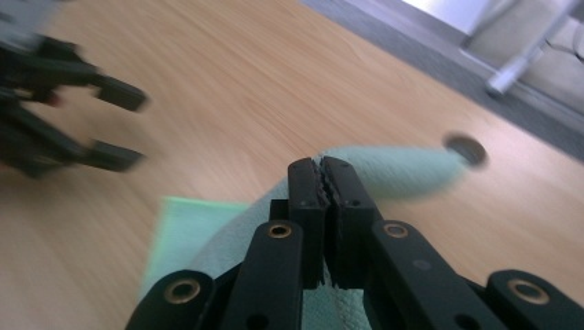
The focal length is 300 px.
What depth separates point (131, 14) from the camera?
43.6 cm

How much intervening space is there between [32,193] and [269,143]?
8.80 inches

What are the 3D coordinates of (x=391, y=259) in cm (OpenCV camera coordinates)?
(2.1, 2.0, 6.2)

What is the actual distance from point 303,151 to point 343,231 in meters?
0.248

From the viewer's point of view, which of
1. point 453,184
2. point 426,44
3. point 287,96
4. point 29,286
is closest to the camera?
point 29,286

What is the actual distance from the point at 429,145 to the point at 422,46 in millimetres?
1725

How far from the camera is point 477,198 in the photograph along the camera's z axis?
0.311m

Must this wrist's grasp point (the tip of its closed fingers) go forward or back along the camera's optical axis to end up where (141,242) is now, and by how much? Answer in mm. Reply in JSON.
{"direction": "forward", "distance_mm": 141}

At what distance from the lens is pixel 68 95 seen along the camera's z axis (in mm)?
338

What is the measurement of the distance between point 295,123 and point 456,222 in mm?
196

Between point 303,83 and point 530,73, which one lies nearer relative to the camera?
point 303,83

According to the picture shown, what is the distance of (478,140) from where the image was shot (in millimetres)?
358

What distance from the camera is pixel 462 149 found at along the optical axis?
13.69 inches

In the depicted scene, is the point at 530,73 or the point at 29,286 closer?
the point at 29,286

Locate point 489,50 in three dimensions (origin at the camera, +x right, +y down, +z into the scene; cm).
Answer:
(117.4, -68.0, 176.0)

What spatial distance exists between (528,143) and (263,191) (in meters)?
0.329

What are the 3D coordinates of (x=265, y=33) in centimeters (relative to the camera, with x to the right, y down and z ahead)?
(-3.9, -19.2, 43.8)

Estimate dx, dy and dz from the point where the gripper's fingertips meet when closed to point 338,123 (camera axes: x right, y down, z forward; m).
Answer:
(0.046, -0.055, 0.239)

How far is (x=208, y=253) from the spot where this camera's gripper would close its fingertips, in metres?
0.171

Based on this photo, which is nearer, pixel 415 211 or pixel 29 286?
pixel 29 286

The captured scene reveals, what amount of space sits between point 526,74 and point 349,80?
71.32 inches

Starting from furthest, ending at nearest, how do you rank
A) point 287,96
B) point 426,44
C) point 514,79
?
point 426,44 → point 514,79 → point 287,96

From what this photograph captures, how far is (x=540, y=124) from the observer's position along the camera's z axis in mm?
1492

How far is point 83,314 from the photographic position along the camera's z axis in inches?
8.70

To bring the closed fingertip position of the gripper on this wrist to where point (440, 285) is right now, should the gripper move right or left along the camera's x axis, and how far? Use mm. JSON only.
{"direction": "right", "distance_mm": 18}

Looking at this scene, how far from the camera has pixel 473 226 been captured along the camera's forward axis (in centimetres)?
29.2

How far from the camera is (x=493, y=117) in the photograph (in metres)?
0.384
